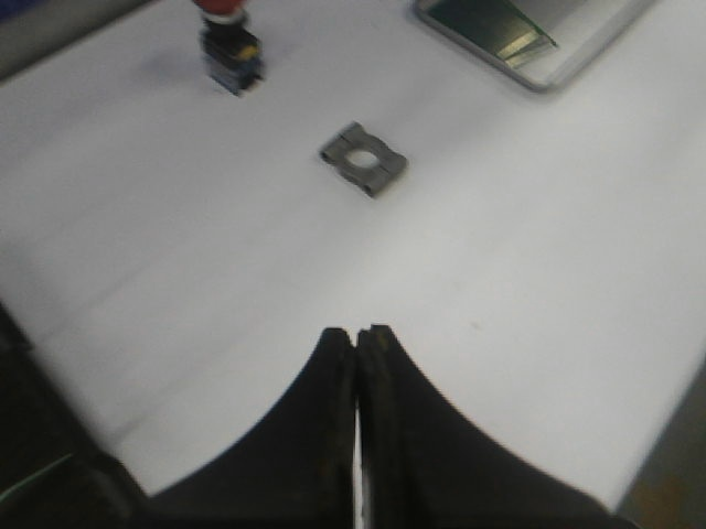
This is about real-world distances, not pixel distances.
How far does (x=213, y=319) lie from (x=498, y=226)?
19.8 cm

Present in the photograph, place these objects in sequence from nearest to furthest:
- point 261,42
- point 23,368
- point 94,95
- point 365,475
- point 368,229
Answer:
point 365,475
point 23,368
point 368,229
point 94,95
point 261,42

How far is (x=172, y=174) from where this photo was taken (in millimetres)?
383

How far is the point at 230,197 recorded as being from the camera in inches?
14.77

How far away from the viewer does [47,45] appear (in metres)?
0.437

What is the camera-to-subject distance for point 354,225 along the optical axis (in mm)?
368

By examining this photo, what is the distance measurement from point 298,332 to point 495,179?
0.183 metres

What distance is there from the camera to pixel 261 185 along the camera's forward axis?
382mm

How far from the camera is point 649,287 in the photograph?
354 millimetres

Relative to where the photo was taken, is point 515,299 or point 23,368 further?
point 515,299

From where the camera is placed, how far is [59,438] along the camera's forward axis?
0.850ft

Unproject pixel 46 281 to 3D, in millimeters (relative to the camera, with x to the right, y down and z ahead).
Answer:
(-189, 26, 336)

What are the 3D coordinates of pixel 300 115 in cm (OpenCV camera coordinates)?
(-4.1, -9.7, 41.9)

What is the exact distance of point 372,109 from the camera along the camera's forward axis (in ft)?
1.399

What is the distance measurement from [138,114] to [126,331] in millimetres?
176

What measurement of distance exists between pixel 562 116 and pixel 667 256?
0.444 feet

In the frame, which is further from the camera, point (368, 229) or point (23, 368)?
point (368, 229)

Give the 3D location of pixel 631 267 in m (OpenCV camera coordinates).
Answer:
(0.184, 0.018, 0.361)

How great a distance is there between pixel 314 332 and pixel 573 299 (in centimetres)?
16.5

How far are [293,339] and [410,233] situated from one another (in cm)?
10.8

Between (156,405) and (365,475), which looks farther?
(156,405)

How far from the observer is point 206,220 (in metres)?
0.365

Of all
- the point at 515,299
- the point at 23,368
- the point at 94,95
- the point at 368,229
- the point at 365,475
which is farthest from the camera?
the point at 94,95
